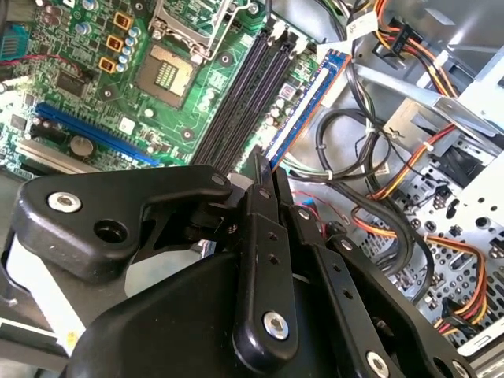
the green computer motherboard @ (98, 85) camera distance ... 26.5 centimeters
